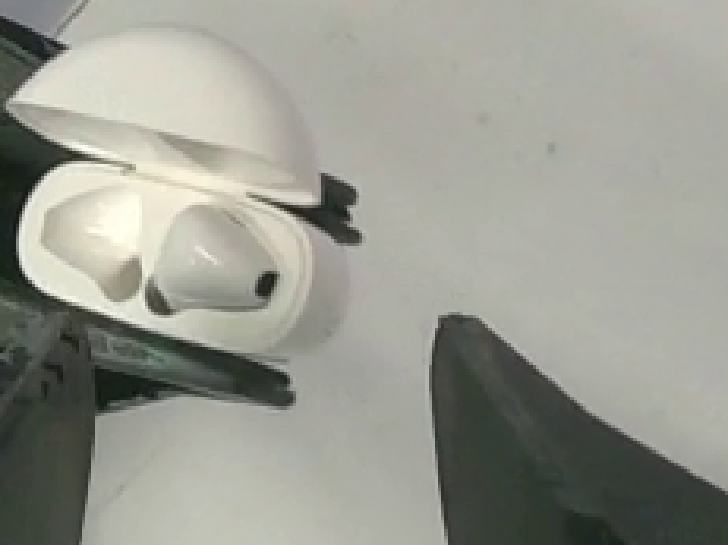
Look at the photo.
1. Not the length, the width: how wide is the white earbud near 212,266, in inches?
0.6 inches.
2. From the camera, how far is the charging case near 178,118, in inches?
6.2 inches.
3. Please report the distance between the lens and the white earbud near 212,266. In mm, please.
160 millimetres.
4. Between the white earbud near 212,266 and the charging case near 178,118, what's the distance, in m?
0.020 metres.
